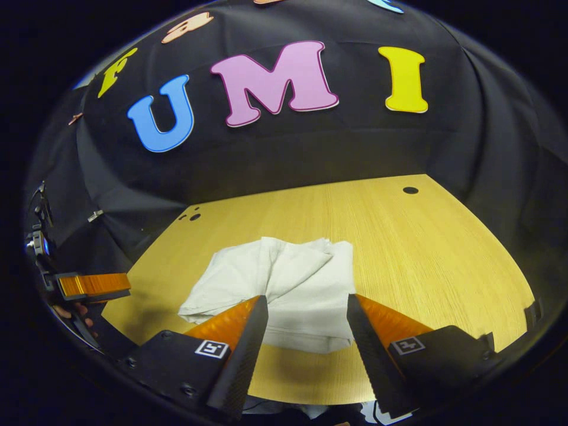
Along the camera's viewing axis, the point at (453,299) is 20 cm out.
Taking depth into account, the point at (453,299) and the point at (355,177) are 61 cm apart.
From where the picture was taken, the point at (400,102) is about 44 cm away.
Along the camera's viewing axis, the point at (208,149) is 63 cm out.
The camera sees the point at (405,92) at a depth of 41 cm.
A straight line from the point at (400,102) to the point at (180,174) would be 90 cm long.
The segment joining the point at (405,92) and the point at (208,149) has a length of 73 cm.
